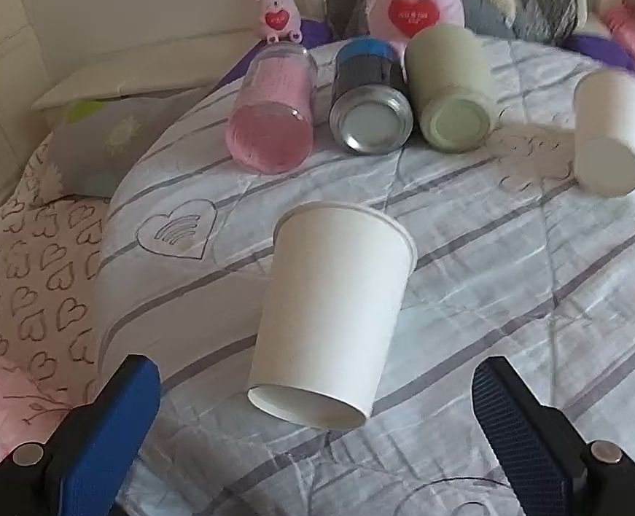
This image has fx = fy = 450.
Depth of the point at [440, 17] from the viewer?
About 42.8 cm from the camera.
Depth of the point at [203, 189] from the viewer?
About 34.0 cm from the camera.
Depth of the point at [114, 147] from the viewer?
About 106.7 cm from the camera.
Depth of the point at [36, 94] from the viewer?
About 164.5 cm from the camera.
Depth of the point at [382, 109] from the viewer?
About 31.2 cm from the camera.
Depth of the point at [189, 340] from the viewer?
About 24.1 cm from the camera.
